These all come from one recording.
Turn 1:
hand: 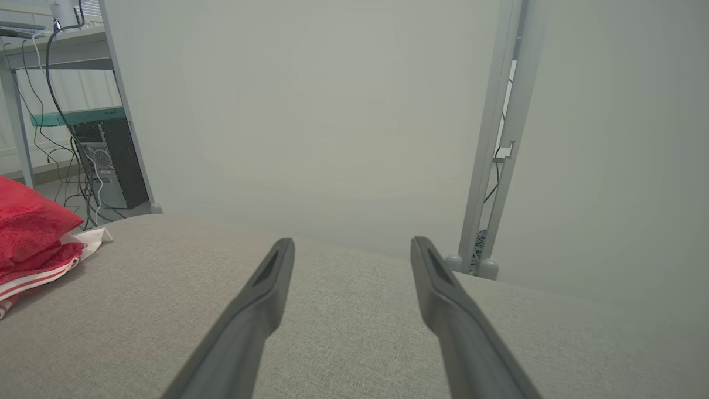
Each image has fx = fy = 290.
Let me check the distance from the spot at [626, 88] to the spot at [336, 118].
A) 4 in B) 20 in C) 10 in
B
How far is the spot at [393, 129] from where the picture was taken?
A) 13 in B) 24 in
B
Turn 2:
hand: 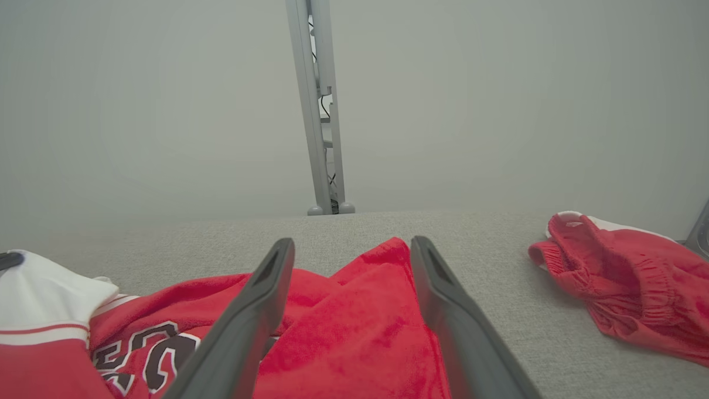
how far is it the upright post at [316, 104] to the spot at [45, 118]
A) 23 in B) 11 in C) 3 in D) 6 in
A
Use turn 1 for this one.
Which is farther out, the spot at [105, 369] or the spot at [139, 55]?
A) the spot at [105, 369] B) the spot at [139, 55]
B
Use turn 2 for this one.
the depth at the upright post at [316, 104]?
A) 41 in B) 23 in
B
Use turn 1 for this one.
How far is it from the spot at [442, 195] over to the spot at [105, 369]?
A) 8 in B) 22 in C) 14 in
B
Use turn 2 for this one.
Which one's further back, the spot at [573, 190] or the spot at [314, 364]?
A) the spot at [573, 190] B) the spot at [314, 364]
A
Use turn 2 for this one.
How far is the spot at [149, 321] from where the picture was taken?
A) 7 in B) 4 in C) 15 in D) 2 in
A
